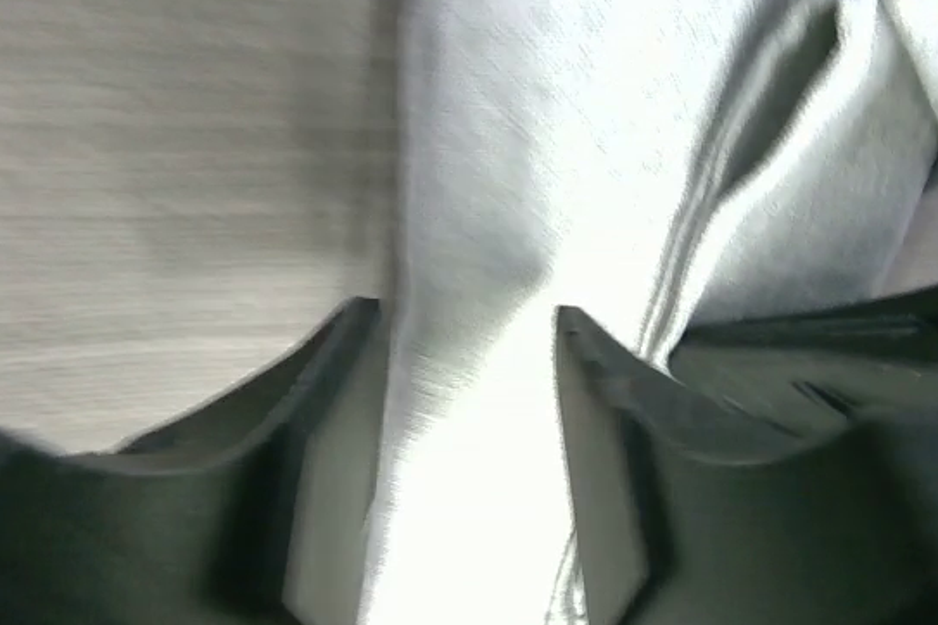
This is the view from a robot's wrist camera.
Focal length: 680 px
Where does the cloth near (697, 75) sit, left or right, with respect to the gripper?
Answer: right
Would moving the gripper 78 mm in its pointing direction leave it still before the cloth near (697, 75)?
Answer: no
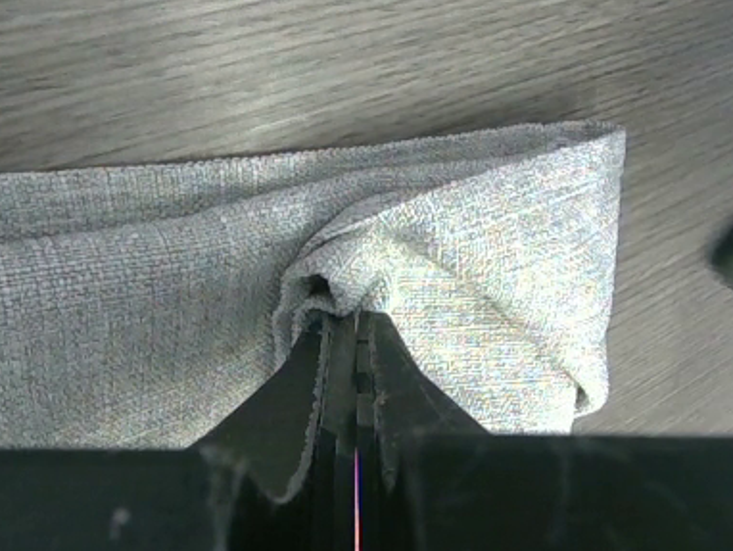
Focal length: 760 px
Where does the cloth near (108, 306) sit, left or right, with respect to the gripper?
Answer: left
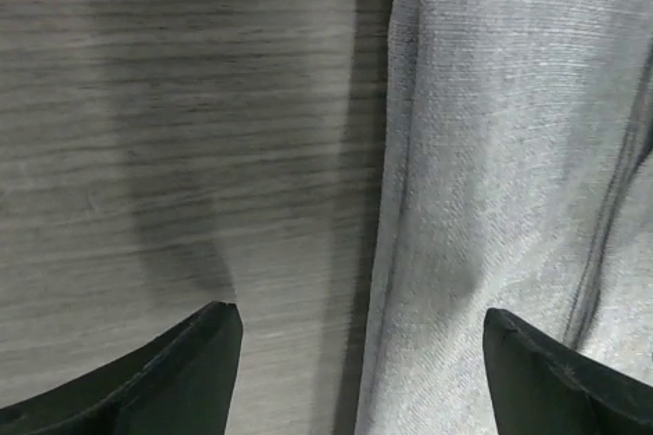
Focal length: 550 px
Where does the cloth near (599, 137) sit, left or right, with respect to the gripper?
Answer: right
